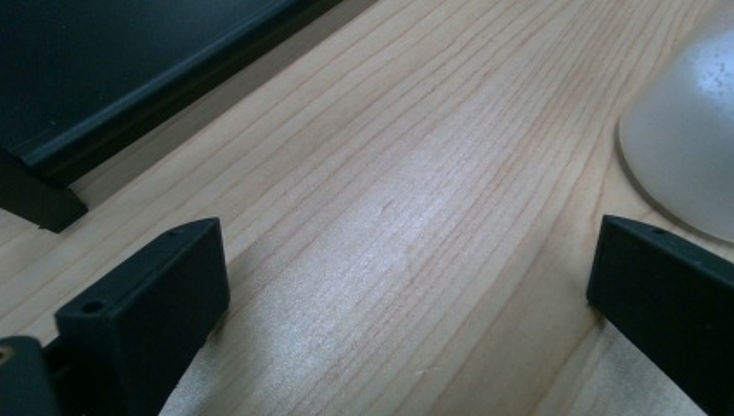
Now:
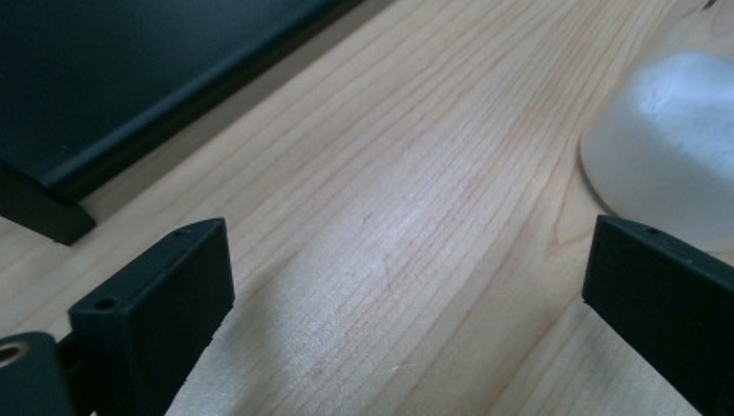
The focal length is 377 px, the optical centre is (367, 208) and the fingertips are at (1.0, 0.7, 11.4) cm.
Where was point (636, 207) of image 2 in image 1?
[683, 198]
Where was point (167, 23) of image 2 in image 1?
out of view
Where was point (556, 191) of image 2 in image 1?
[593, 180]
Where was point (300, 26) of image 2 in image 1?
out of view
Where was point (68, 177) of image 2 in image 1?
[54, 156]
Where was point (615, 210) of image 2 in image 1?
[659, 202]
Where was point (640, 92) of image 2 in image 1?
[701, 67]
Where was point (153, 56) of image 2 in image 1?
[152, 26]
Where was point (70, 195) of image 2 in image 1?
[58, 177]
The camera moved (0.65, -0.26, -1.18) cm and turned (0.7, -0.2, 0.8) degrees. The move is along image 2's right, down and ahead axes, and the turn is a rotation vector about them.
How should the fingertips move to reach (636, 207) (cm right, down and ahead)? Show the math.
Match in image 1: (683, 198)
Lens distortion: small
With the camera's turn undone = (683, 198) rotated by (-0.7, 0.2, -0.8) degrees = (685, 198)
Disparity in x = 685 − 636 = 49 px
Pixels from centre = 685 − 367 = 318 px
Depth = (focal length × move right − pixels from centre × move ahead) ÷ disparity = (377 × 0.65 − 318 × (-1.18)) ÷ 49 = (245.05 − (-375.24)) ÷ 49 = 620.29 ÷ 49 = 12.7 cm
Right of the camera = (x − centre x) × depth ÷ focal length = (636 − 367) × 12.7 ÷ 377 = 9.1 cm
Down from the camera = (y − centre y) × depth ÷ focal length = (207 − 208) × 12.7 ÷ 377 = 0.0 cm
From the fingertips = (right, down, depth) − fingertips = (9.1, 0.0, 12.7) − (1.0, 0.7, 11.4) = (8.1, -0.7, 1.3) cm
Between the fingers? no
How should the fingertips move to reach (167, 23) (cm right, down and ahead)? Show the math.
Match in image 1: out of view, so can't triangulate
Depth ≈ 16.2 cm
Right of the camera = (x − centre x) × depth ÷ focal length = (167 − 367) × 16.2 ÷ 377 = -8.6 cm
Down from the camera = (y − centre y) × depth ÷ focal length = (23 − 208) × 16.2 ÷ 377 = -7.9 cm
From the fingertips = (right, down, depth) − fingertips = (-8.6, -7.9, 16.2) − (1.0, 0.7, 11.4) = (-9.6, -8.6, 4.8) cm
Between the fingers? no
